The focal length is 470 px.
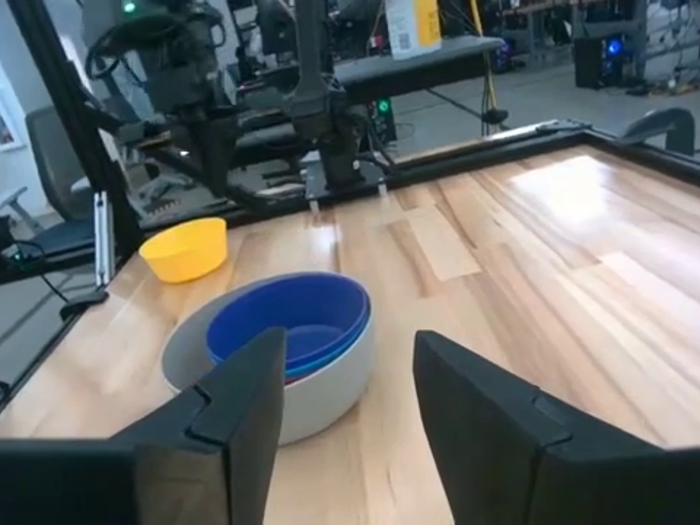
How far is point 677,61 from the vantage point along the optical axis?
12.686ft

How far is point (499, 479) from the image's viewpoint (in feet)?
0.23

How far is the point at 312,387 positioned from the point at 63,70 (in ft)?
2.04

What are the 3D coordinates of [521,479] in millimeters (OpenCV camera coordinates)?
(23, 29, 65)

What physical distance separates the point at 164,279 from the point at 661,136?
0.68 meters

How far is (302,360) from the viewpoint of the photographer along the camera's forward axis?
290 mm

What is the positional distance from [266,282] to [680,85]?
4.42 meters

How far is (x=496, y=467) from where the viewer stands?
2.81 inches

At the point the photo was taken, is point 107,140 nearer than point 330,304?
No

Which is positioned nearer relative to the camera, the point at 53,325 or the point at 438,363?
the point at 438,363

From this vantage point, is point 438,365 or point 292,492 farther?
point 292,492

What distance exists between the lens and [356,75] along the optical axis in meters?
1.05

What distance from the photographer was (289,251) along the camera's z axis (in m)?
0.62

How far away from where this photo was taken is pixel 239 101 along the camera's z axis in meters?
0.48

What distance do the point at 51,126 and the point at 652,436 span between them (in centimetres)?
260.9

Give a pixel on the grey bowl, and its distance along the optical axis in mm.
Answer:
(325, 401), 296 mm

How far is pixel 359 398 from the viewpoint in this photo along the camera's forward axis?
0.34 m

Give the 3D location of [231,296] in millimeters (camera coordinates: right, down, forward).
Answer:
(-102, 29, 398)
